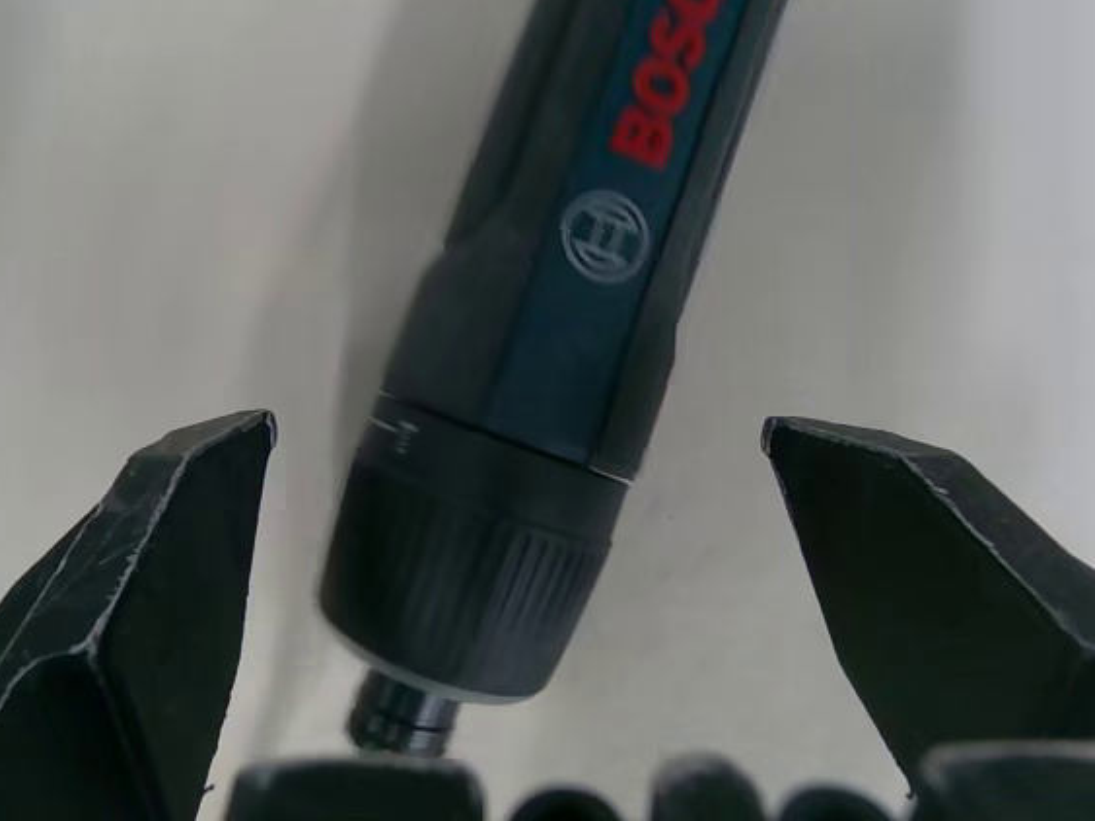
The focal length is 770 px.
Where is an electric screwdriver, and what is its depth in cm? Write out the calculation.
Location: (504, 440)
Edge pixels: (438, 260), (674, 345)
Size in pixels = √((674 - 438)² + (345 - 260)²) = 251 px
True size ≈ 3.3 cm
Depth = focal length · true size / size in pixels = 770 · 3.3 / 251 = 10.1 cm
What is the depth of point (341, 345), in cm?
12.2
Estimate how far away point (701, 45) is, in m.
0.100
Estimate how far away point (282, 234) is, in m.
0.123
